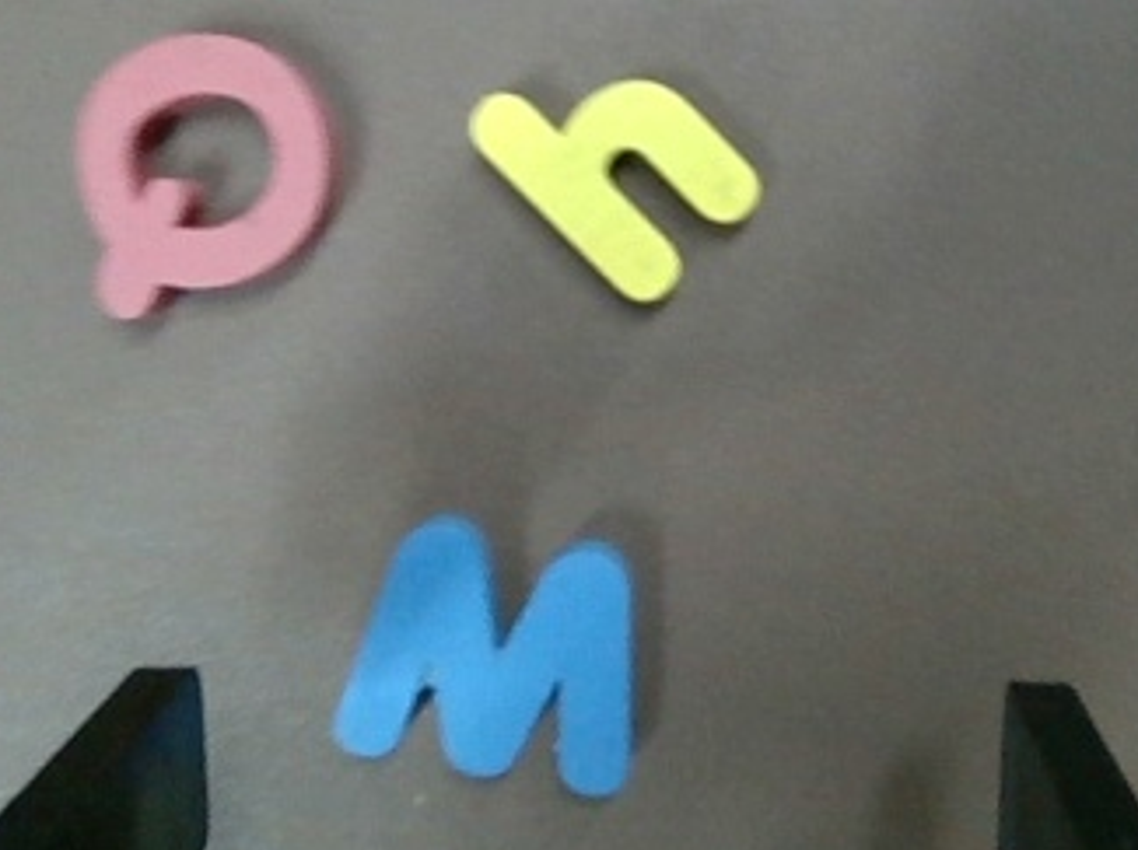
Looking through the camera, the pink q-shaped letter seen at (162, 253) is about 17 cm away.
The span of the pink q-shaped letter seen at (162, 253) from edge to edge is 3 cm.
